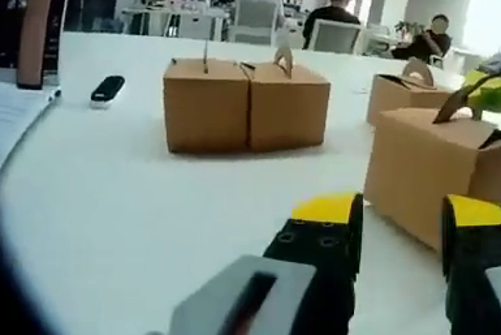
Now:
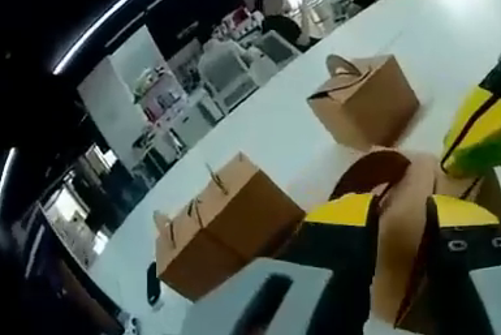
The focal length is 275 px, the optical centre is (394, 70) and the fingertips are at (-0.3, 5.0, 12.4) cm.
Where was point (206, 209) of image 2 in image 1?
[258, 73]
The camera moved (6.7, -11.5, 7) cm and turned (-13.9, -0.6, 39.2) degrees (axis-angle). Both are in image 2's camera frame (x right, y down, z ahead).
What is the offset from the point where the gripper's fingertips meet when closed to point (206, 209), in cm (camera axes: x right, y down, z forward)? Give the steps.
Match in image 1: (258, 73)
Lens distortion: too large to triangulate
Estimated depth ≈ 21.6 cm
Right of the camera ≈ -20.2 cm
Down from the camera ≈ 14.9 cm
Offset = (right, down, depth) - fingertips = (-20.2, 14.9, 21.6) - (-0.3, 5.0, 12.4) = (-19.9, 9.9, 9.2) cm
Between the fingers? no
